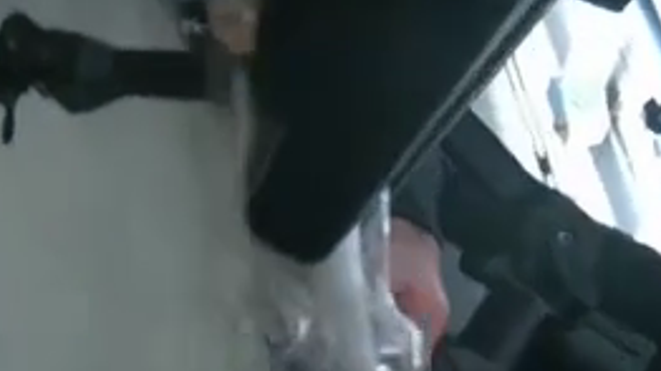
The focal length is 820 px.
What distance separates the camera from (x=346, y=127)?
9.4cm

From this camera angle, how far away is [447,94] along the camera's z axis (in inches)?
3.59

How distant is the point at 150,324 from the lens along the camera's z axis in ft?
11.903

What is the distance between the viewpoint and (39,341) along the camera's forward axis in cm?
258.0

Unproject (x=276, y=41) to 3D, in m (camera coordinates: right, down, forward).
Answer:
(-0.006, -0.016, 0.093)

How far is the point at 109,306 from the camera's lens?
3223 mm

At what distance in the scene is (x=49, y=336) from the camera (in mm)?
2669

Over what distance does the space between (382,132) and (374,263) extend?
1.9 centimetres

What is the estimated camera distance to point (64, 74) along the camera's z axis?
77.0 cm

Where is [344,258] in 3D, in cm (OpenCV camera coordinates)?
(0.2, 0.9, 10.1)

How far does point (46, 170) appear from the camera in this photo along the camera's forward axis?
3.019 meters

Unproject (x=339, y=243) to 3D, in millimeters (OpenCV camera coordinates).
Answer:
(1, 7, 99)

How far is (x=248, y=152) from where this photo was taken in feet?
0.321
